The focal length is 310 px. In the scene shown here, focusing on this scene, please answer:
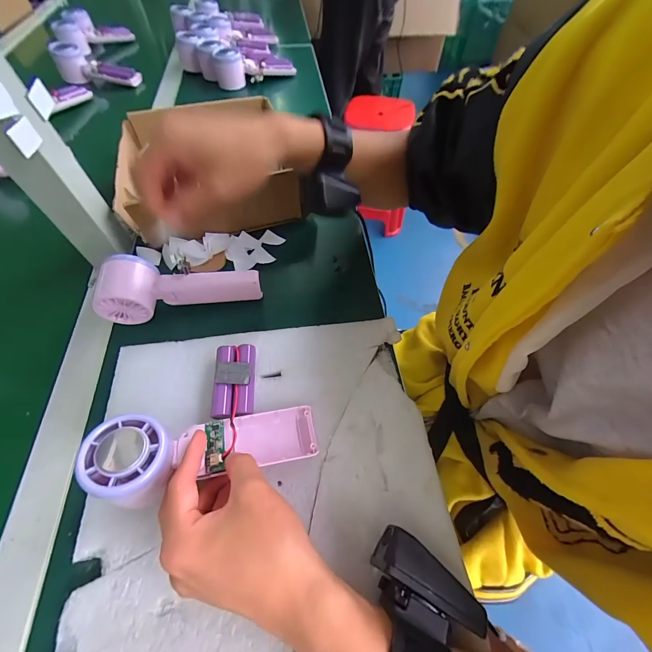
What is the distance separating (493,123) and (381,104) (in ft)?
3.792

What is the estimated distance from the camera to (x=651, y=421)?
0.183 meters

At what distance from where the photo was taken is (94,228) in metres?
0.341

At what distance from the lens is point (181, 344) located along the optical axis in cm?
31.9

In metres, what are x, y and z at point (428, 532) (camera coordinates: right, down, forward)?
(0.078, 0.156, 0.237)

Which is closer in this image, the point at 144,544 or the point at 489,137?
the point at 144,544

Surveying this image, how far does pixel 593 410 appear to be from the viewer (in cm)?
20.3

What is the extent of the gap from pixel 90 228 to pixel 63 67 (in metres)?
0.567

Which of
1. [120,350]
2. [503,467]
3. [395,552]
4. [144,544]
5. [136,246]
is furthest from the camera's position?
[136,246]

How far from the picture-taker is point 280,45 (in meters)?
0.749

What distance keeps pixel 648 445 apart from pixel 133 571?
1.139 feet

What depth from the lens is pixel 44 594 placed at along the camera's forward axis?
0.225 metres

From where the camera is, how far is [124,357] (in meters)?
0.309

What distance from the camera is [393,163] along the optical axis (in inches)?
13.61

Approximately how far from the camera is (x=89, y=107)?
2.088 feet

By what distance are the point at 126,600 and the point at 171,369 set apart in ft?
0.568

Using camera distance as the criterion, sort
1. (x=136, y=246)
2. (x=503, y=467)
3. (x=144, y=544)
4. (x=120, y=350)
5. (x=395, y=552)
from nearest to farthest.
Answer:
(x=395, y=552) < (x=144, y=544) < (x=503, y=467) < (x=120, y=350) < (x=136, y=246)

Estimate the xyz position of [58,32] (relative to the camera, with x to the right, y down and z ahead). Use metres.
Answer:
(-0.580, -0.637, 0.680)

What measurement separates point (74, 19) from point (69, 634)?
3.510ft

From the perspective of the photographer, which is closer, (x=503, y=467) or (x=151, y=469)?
(x=151, y=469)

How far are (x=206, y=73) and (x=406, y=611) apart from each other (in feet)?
2.858

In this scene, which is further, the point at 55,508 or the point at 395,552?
the point at 55,508

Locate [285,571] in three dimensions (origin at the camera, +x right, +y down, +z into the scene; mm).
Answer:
(-22, 132, 169)
